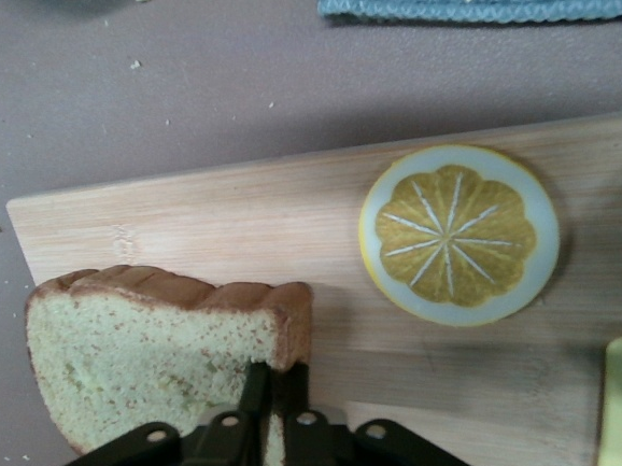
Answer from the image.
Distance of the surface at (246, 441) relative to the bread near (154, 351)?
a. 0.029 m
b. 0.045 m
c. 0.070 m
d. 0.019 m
c

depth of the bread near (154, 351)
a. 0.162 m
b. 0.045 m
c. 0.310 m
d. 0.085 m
a

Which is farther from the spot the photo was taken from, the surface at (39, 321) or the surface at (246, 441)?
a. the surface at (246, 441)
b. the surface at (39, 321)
b

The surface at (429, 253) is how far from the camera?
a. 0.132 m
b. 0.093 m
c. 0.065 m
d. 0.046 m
a

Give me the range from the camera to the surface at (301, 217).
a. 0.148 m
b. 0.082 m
a

